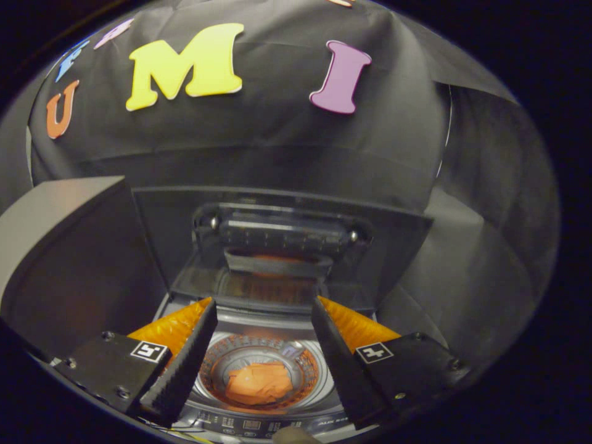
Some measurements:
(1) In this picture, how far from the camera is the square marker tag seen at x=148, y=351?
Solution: Looking through the camera, the square marker tag seen at x=148, y=351 is about 1.9 inches away.
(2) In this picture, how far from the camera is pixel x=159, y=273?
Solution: Looking through the camera, pixel x=159, y=273 is about 9.3 inches away.
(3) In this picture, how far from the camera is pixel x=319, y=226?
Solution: Looking through the camera, pixel x=319, y=226 is about 7.8 inches away.
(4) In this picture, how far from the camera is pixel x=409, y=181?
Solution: Looking through the camera, pixel x=409, y=181 is about 21.3 inches away.
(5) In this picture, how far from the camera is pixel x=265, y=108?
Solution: Looking through the camera, pixel x=265, y=108 is about 16.6 inches away.
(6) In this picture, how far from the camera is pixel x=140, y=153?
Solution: Looking through the camera, pixel x=140, y=153 is about 17.2 inches away.
